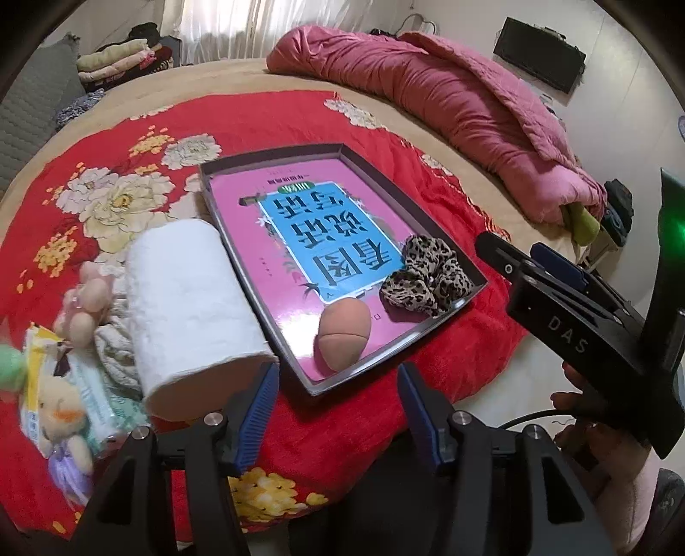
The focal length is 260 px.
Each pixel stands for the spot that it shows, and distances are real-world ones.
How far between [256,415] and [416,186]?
1.350ft

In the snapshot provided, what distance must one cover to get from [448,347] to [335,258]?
139 millimetres

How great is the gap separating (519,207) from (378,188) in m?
0.399

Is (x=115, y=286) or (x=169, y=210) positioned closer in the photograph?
(x=115, y=286)

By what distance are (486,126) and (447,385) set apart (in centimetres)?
64.3

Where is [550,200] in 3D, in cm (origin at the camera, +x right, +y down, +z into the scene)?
(45.5, -21.2, 40.2)

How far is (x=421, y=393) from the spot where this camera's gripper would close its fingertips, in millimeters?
51

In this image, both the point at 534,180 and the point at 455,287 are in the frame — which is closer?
the point at 455,287

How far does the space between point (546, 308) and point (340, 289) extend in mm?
181

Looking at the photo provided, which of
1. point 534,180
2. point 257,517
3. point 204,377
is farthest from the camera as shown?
point 534,180

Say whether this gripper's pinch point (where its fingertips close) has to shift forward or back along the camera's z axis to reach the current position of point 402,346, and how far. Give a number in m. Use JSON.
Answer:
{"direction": "forward", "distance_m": 0.062}

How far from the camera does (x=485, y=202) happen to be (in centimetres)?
43.8

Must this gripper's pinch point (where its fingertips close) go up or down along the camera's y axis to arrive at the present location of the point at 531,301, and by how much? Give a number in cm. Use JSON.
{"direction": "up", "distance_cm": 3.4}

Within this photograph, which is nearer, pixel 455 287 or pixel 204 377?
pixel 204 377

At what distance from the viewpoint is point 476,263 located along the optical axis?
31.6 cm

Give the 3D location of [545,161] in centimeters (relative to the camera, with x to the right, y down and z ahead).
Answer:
(45.3, -30.3, 38.5)

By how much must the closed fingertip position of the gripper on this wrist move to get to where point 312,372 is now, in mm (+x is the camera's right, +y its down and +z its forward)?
(-20, 21, 63)

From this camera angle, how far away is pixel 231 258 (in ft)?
0.675

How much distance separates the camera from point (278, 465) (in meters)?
0.157

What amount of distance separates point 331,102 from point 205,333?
0.714 metres

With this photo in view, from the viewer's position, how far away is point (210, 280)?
0.149 meters

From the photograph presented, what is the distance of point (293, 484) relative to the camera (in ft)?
0.505

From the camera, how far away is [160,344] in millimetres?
114

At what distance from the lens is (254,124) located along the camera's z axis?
1.387 feet

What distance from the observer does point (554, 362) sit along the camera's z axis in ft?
2.785

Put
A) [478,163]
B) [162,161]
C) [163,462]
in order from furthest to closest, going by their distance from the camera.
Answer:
[478,163]
[162,161]
[163,462]

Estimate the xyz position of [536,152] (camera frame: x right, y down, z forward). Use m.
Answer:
(0.444, -0.331, 0.400)
